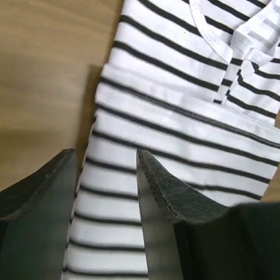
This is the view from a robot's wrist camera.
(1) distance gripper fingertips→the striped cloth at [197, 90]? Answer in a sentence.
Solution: The striped cloth at [197, 90] is located 123 mm from the end effector's fingertips.
